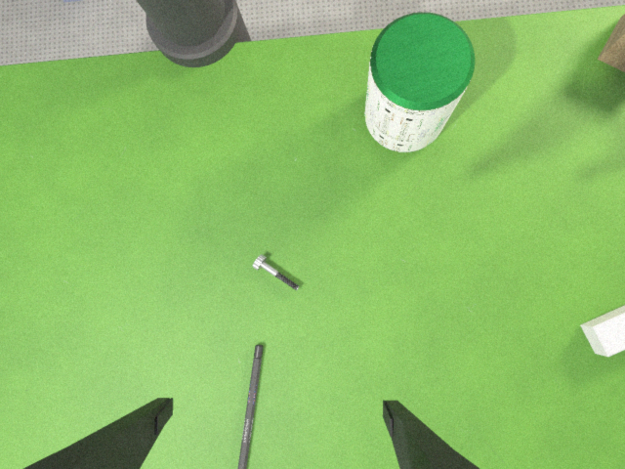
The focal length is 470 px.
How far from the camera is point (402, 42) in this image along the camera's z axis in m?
0.332

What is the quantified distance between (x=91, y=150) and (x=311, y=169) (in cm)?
21.7

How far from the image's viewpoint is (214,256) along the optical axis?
43.7 centimetres

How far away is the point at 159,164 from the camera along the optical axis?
0.451 metres

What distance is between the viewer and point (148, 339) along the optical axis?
43.2 cm

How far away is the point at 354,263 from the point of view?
0.426 metres

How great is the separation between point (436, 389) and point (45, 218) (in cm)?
40.0

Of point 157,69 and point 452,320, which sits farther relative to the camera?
point 157,69

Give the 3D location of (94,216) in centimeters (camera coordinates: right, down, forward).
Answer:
(-21.0, -1.7, 45.0)

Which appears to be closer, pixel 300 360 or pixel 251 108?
pixel 300 360

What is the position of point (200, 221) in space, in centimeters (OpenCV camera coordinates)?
(-10.6, -1.2, 44.1)

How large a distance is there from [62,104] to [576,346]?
0.533m

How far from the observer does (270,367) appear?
1.381ft

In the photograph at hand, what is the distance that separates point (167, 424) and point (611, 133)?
1.575ft

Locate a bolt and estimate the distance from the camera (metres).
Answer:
(272, 271), 0.421 metres

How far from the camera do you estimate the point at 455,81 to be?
0.326m

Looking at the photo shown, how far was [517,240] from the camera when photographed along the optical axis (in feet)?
1.370

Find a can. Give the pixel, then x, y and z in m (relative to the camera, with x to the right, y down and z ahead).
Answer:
(416, 79), at (0.073, -0.109, 0.328)

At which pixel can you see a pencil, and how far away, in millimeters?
(250, 406), 411 millimeters

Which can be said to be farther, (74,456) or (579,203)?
(579,203)
